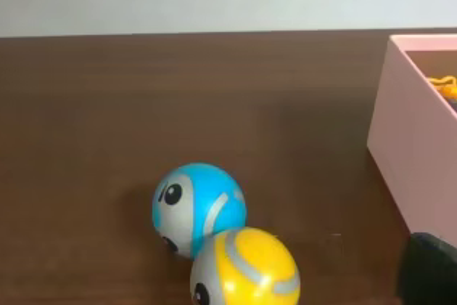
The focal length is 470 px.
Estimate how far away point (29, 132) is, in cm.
43.9
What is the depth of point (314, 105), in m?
0.463
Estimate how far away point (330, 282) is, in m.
0.287
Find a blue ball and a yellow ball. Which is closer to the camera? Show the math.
Blue ball: at (199, 204), depth: about 27.6 cm
Yellow ball: at (244, 272), depth: about 23.2 cm
Compare the depths: 23.2 < 27.6
Closer: yellow ball
